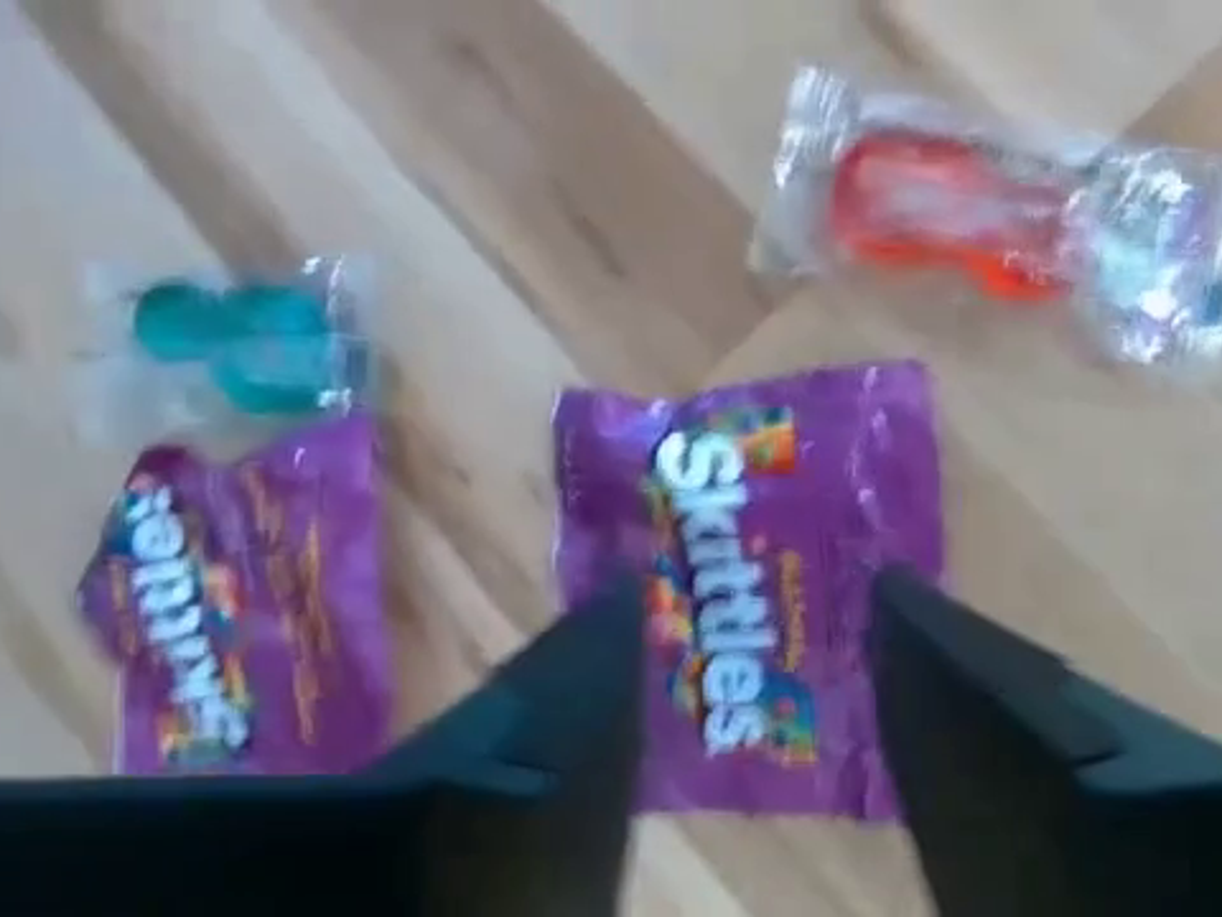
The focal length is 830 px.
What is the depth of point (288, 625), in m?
0.168
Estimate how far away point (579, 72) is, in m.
0.164
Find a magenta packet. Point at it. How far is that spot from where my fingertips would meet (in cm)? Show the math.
Where the fingertips would meet: pixel (762, 602), depth ≈ 10.9 cm
Magenta packet: pixel (754, 487), depth ≈ 15.0 cm
Ahead = object depth − fingertip depth = 15.0 − 10.9 = 4.1 cm
Right of the fingertips ≈ 0.3 cm
Down from the fingertips ≈ -1.4 cm
Distance = √(ahead² + right² + down²) = √(4.1² + 0.3² + (-1.4)²) = 4.3 cm
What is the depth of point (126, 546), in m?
0.174
